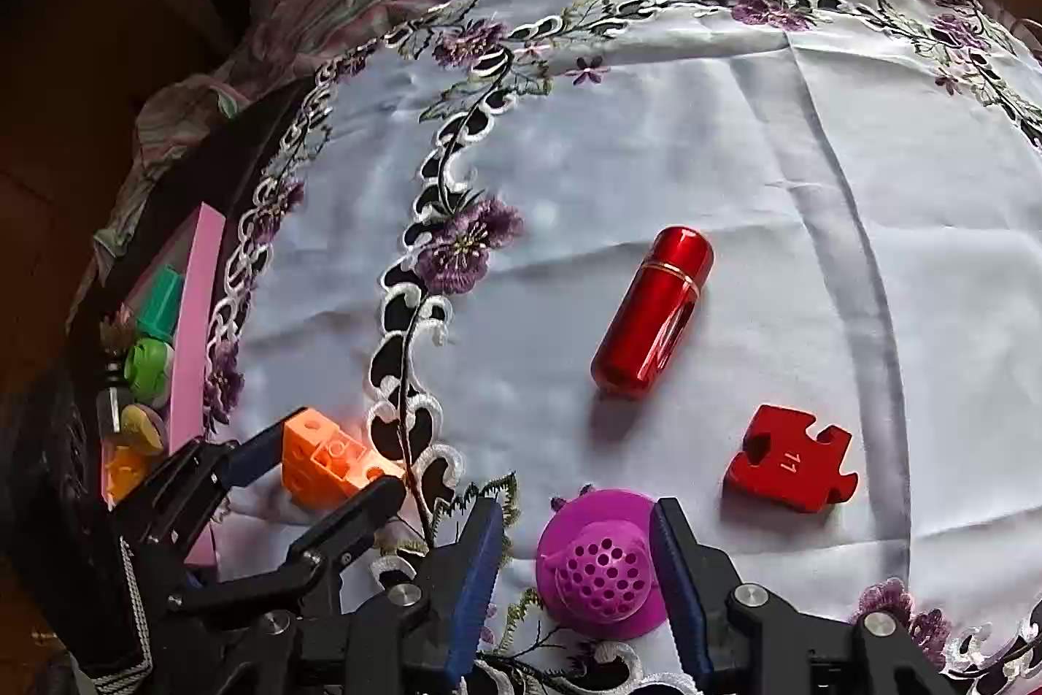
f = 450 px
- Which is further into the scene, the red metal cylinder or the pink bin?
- The pink bin
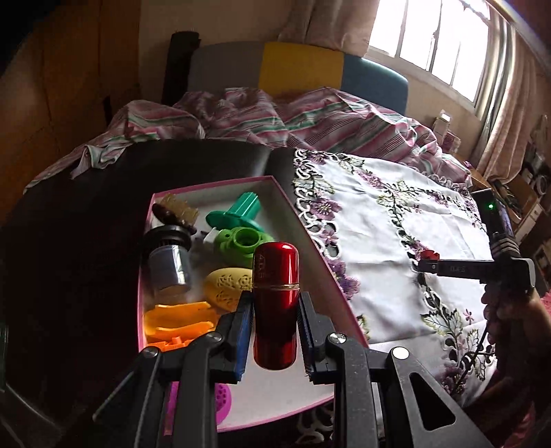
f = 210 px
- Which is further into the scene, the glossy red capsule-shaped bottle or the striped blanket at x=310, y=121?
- The striped blanket
